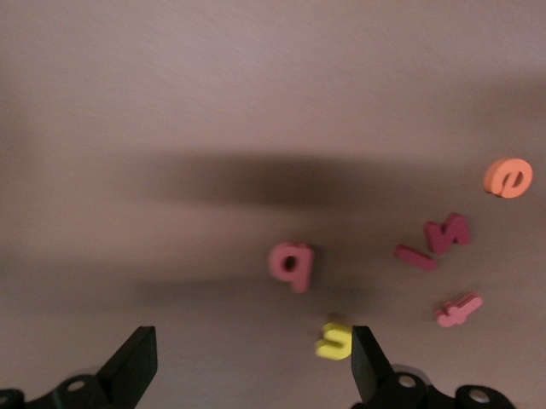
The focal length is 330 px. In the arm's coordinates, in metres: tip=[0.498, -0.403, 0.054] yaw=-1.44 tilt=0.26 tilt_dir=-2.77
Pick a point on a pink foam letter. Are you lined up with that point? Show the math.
Pink foam letter: pixel (291, 259)
Spot straight below the gripper: (254, 275)
Gap right in the picture ≈ 0.025 m
Gap up in the picture ≈ 0.011 m
Picture right, in the arm's axes = (cos(yaw), sin(yaw)) = (cos(-1.44), sin(-1.44)) = (0.130, -0.991)
Picture up, in the arm's axes = (-sin(yaw), cos(yaw)) = (0.991, 0.130)
Move = gap right * picture right + gap up * picture up = 0.025 * (0.130, -0.991) + 0.011 * (0.991, 0.130) = (0.014, -0.023) m
New position = tip + move = (0.498, -0.403) + (0.014, -0.023) = (0.512, -0.426) m
Length of the move = sqrt(0.014^2 + (-0.023)^2) = 0.027 m
Lined up (within 0.02 m)? 0.027 >= 0.02, so no
